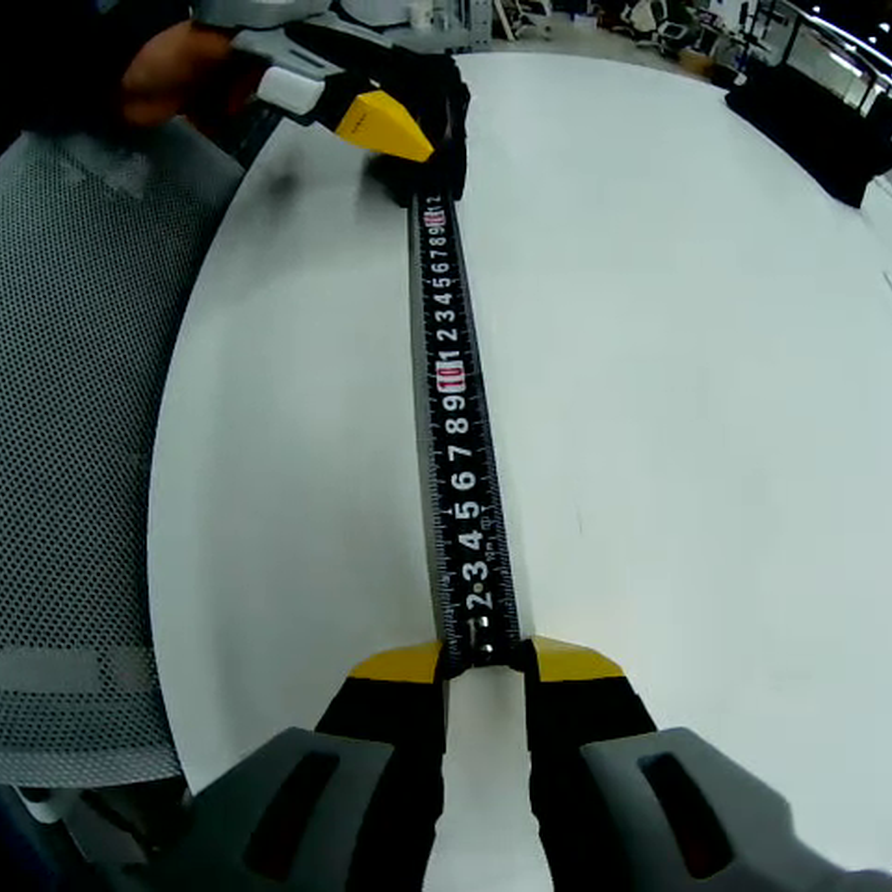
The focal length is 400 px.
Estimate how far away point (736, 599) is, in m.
0.124
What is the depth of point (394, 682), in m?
0.080
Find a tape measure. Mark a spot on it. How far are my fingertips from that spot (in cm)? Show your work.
Where the fingertips would meet: at (485, 638), depth: about 12.5 cm
Tape measure: at (465, 519), depth: about 12.9 cm
Ahead = object depth - fingertip depth = 12.9 - 12.5 = 0.4 cm
Right of the fingertips: about -0.7 cm
Down from the fingertips: about -4.2 cm
Distance = sqrt(ahead^2 + right^2 + down^2) = sqrt(0.4^2 + (-0.7)^2 + (-4.2)^2) = 4.3 cm
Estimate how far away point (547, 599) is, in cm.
12.9
